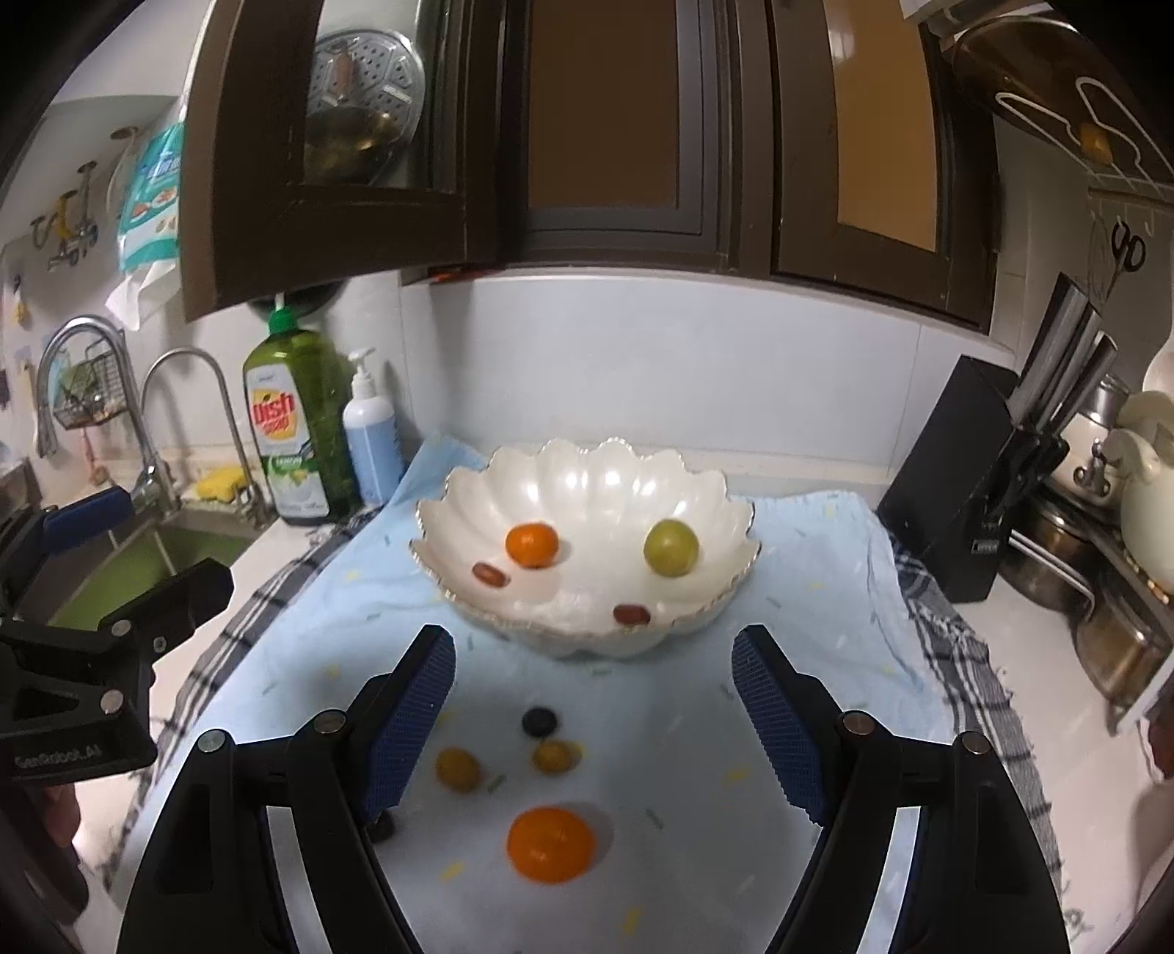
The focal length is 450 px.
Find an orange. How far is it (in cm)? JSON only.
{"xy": [532, 544], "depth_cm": 38.0}
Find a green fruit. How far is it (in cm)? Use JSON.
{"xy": [670, 544], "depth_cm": 37.2}
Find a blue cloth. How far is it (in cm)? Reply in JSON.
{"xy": [706, 856], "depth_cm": 18.6}
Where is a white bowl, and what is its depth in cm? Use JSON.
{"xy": [601, 498], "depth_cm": 47.9}
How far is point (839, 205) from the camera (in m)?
0.395
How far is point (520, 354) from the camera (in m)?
0.464
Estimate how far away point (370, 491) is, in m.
0.479
